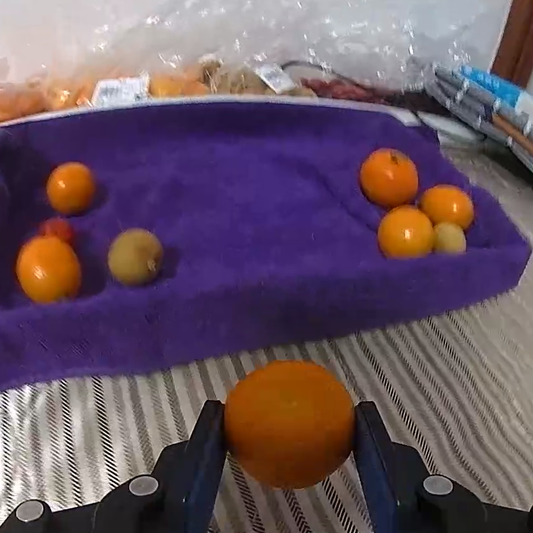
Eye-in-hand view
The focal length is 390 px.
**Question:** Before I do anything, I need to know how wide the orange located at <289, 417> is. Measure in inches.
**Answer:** around 1.4 inches

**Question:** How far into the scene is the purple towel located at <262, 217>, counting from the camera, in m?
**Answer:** around 0.237 metres

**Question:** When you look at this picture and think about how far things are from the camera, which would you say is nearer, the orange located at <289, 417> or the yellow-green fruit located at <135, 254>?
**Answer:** the orange

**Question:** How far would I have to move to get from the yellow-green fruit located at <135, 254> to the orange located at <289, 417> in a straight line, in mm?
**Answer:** around 112 millimetres

